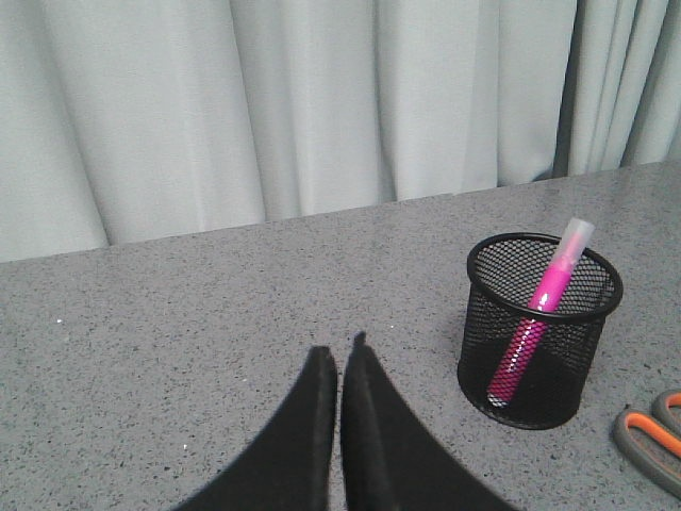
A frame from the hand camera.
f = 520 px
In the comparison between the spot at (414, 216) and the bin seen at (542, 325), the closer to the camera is the bin seen at (542, 325).
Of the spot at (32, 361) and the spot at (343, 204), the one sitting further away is the spot at (343, 204).
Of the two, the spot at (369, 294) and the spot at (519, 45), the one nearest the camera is the spot at (369, 294).
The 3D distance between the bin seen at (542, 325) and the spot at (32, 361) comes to thirty-six centimetres.
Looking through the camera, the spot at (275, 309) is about forty-four centimetres away.
